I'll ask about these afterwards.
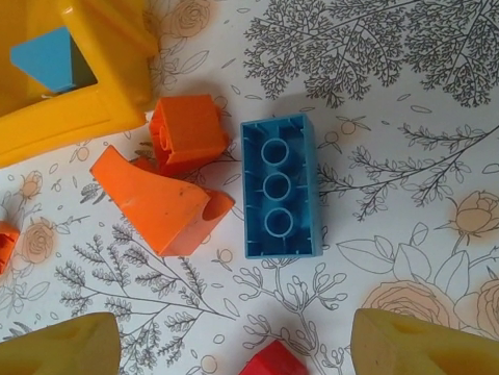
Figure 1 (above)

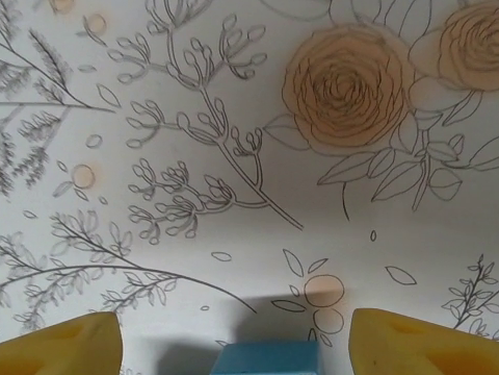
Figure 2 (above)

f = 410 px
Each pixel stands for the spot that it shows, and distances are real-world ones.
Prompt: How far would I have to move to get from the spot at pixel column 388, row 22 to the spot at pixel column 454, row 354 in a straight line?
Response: ~9.4cm

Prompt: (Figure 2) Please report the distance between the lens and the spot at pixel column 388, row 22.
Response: ~12.3cm

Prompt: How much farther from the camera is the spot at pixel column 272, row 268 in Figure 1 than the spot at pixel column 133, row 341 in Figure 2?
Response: 5.4cm

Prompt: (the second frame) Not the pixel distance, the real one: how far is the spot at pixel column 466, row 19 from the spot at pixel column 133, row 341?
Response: ~15.3cm

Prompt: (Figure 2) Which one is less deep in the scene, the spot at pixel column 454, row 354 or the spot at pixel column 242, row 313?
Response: the spot at pixel column 454, row 354

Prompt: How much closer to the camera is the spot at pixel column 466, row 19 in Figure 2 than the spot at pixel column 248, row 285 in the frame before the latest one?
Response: 8.6cm

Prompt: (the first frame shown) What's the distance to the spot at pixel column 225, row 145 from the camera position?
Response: ~20.9cm

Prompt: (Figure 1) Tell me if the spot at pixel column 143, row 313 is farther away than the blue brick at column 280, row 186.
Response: yep

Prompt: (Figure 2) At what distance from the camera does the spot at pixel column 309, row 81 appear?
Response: ~12.9cm

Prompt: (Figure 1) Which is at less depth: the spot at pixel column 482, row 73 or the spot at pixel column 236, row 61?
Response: the spot at pixel column 482, row 73

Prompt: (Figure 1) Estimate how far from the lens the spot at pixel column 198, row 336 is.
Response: ~21.1cm

